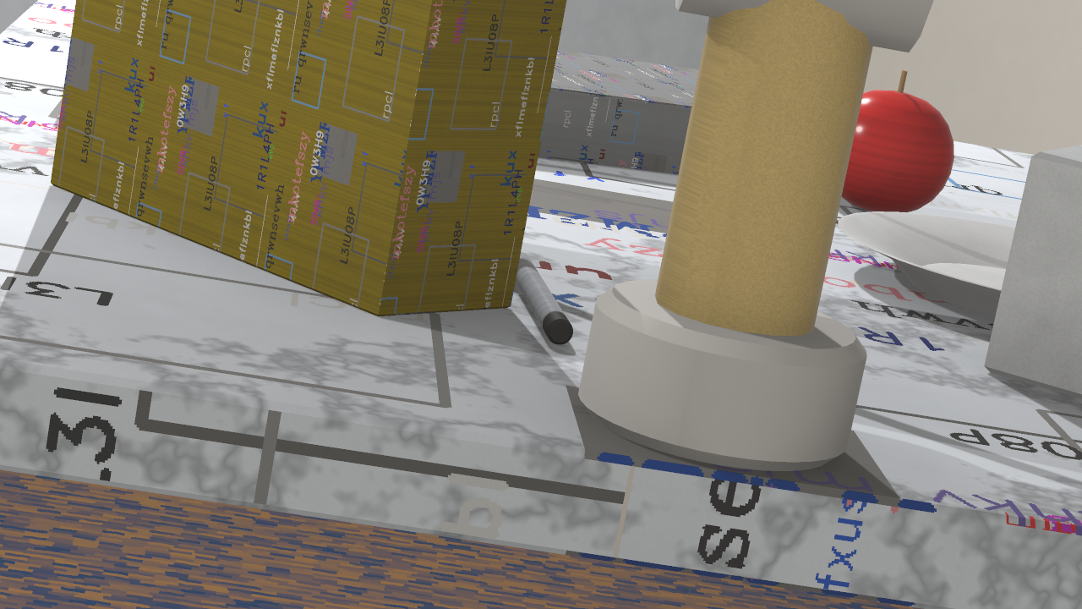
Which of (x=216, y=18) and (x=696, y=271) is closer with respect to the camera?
(x=696, y=271)

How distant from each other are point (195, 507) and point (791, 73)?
2.394 m

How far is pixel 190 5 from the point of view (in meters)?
0.833

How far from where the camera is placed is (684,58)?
4.735m

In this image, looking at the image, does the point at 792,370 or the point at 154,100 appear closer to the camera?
the point at 792,370

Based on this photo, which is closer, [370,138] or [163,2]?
[370,138]

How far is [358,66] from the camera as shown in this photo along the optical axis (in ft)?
2.565

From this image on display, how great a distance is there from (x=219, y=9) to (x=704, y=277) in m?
0.219

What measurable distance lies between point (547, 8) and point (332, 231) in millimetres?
98

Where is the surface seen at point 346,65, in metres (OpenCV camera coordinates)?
(-0.061, -0.074, 0.785)

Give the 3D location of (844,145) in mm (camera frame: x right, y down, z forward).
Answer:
(83, -43, 690)

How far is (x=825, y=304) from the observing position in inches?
36.59

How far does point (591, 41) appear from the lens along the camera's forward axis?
15.094 ft

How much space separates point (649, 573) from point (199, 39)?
228.8 cm

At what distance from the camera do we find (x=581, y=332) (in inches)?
31.94

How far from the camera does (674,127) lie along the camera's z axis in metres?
1.157

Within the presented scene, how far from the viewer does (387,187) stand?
77.6 centimetres
